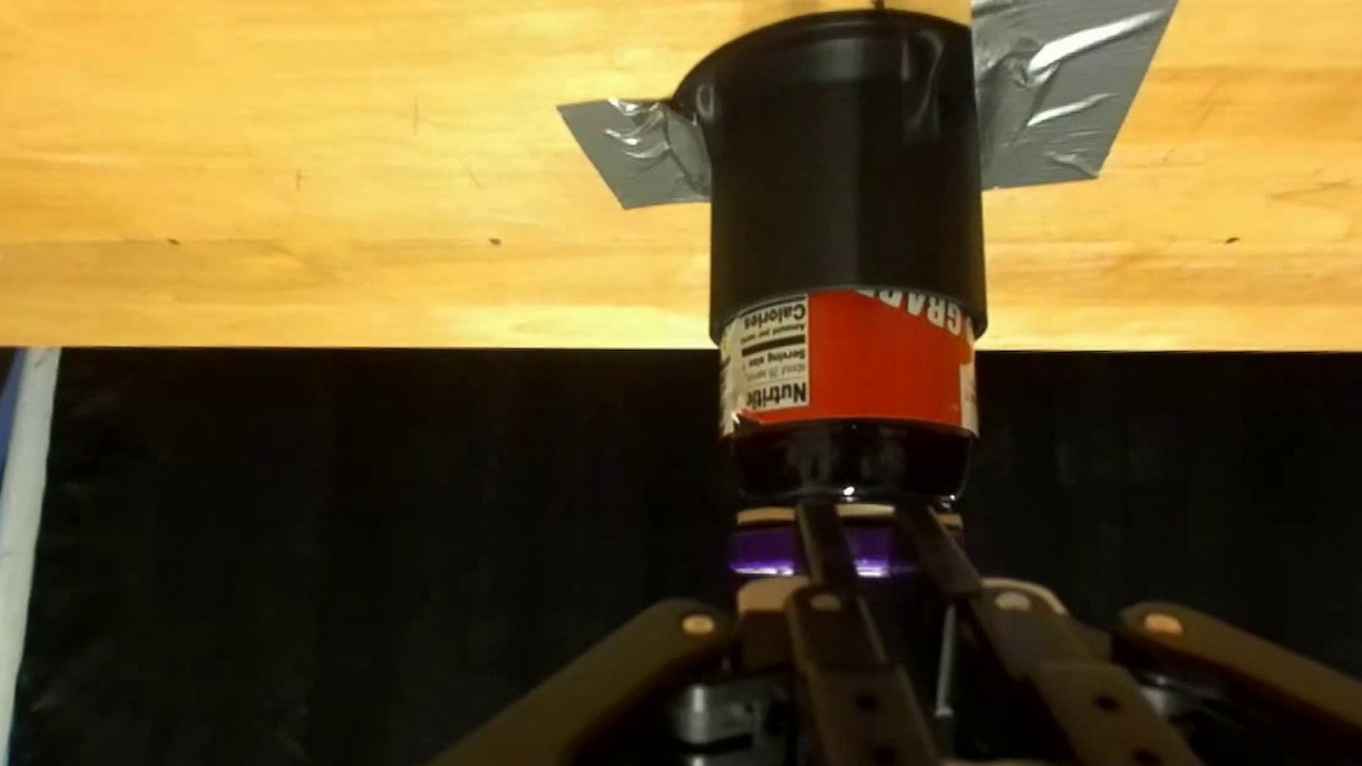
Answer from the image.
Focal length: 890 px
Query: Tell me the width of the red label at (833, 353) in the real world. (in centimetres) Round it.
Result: About 3 centimetres, judging by the image.
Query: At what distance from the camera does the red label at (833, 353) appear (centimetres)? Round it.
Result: Roughly 23 centimetres.
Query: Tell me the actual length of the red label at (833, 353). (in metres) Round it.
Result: Probably 0.07 metres.
